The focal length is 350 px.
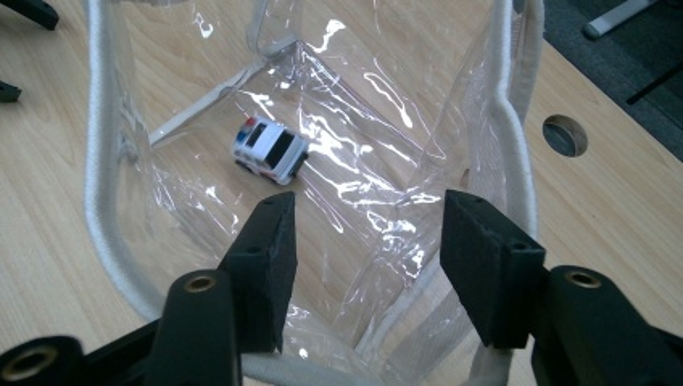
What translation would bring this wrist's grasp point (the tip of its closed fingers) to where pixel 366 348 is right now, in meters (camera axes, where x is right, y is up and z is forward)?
(0.010, -0.108, 0.144)

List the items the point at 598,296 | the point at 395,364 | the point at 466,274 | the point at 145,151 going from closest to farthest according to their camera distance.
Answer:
the point at 598,296, the point at 466,274, the point at 395,364, the point at 145,151

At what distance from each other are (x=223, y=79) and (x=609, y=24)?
61.16 inches

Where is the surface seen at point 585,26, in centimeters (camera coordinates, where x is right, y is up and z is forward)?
(91.0, 61.9, 129.2)

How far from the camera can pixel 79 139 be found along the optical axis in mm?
288

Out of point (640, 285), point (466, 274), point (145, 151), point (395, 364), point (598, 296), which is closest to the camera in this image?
point (598, 296)

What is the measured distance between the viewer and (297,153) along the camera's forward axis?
27.8 cm

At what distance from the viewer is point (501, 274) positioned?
0.228 feet

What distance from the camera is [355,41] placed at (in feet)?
1.165

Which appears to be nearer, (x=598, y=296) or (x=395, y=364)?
(x=598, y=296)

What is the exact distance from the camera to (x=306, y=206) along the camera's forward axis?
11.39 inches

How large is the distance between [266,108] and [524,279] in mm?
283

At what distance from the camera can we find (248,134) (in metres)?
0.265

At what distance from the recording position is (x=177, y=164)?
0.288 metres

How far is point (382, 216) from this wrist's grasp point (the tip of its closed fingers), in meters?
0.184

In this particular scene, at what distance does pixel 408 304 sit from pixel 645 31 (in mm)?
1691

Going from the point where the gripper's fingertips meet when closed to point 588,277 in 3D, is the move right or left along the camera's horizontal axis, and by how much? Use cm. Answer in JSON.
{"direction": "right", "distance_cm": 3.8}

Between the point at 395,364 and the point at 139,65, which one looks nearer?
the point at 395,364

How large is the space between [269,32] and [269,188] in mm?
143

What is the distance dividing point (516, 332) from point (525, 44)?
0.470 feet

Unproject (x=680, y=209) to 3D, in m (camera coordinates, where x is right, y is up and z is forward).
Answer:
(0.327, -0.017, 0.335)

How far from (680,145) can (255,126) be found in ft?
4.899

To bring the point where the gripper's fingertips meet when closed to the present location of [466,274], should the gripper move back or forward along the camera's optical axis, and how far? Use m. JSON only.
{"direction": "back", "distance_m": 0.027}

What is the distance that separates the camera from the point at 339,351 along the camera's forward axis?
25.3 cm

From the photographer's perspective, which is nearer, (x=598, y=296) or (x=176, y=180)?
(x=598, y=296)

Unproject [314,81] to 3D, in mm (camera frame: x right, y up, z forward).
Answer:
(-25, 106, 332)

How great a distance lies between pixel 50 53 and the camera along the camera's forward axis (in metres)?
0.313
